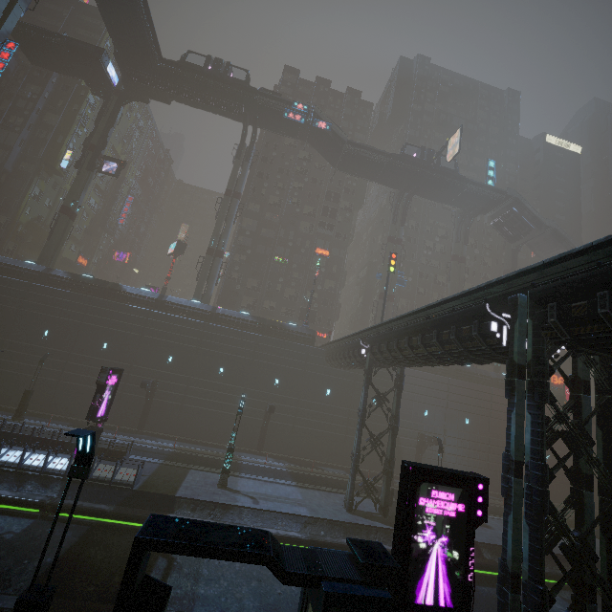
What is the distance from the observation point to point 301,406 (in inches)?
1337

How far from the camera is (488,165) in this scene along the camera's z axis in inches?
1811

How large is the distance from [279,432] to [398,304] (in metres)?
27.8

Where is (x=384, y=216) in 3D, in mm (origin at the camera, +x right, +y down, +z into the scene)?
(14848, -16828, 57594)

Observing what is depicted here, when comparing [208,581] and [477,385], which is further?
[477,385]

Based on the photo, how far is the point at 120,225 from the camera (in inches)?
2827

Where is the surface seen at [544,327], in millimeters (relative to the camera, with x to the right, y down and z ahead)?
(7334, 661, 9406)

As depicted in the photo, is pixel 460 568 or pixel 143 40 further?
pixel 143 40

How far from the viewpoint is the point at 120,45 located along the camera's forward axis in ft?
119

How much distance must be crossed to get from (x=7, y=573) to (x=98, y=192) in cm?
6795

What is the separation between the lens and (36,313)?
102ft

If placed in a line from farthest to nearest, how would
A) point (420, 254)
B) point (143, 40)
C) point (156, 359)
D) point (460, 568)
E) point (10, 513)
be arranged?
point (420, 254)
point (143, 40)
point (156, 359)
point (10, 513)
point (460, 568)

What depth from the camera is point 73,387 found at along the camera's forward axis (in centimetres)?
3031

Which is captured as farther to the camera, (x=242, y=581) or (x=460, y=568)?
(x=242, y=581)

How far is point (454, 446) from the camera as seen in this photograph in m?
36.3

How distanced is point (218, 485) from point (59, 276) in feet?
93.0

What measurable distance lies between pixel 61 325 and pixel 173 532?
109ft

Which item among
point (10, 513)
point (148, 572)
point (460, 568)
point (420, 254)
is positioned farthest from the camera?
point (420, 254)

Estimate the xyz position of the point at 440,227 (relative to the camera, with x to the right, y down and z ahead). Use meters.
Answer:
(24.61, -14.45, 56.06)

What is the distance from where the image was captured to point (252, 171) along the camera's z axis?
54938 millimetres

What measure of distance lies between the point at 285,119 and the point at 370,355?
116 ft

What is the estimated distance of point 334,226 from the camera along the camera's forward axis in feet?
166

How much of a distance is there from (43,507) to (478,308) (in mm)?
21958
